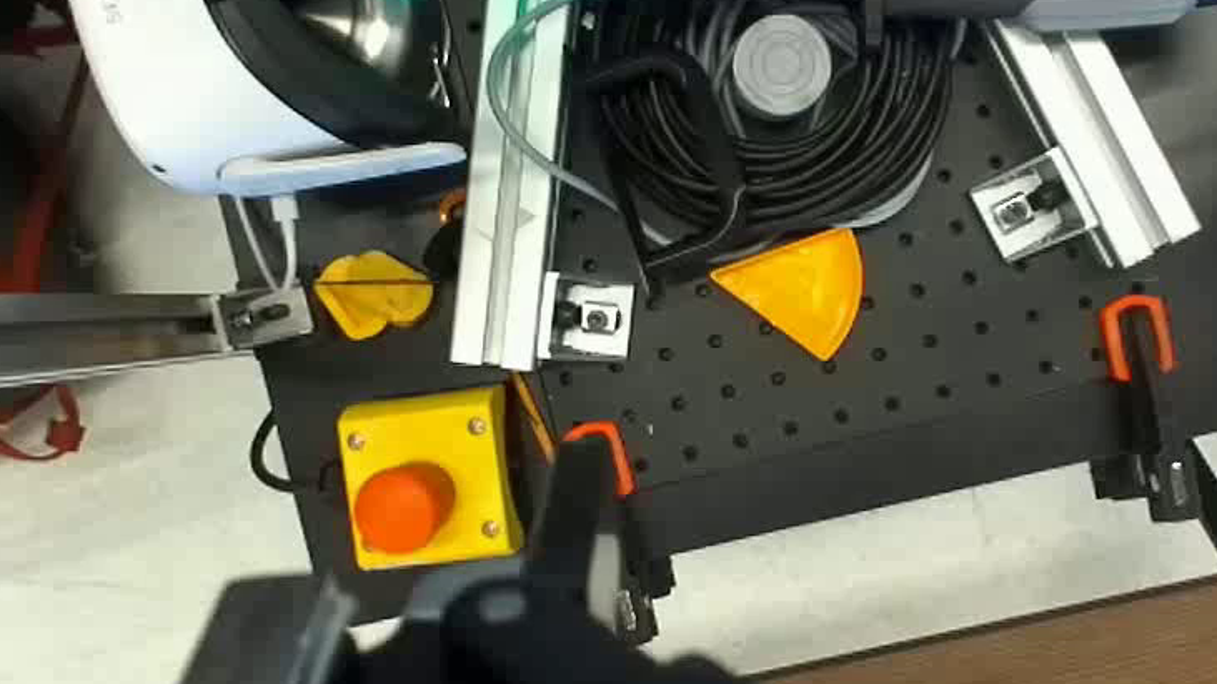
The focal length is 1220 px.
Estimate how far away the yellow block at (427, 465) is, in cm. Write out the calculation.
Actual size ~ 7.7 cm
Edge pixels: (418, 396), (440, 561)
Size in pixels = sqrt((440 - 418)**2 + (561 - 396)**2) = 166 px
Depth = focal length * actual size / size in pixels = 1220 * 7.7 / 166 = 56.6 cm
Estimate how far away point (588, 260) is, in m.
0.600
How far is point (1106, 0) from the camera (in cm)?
51.8
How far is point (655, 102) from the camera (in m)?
0.561
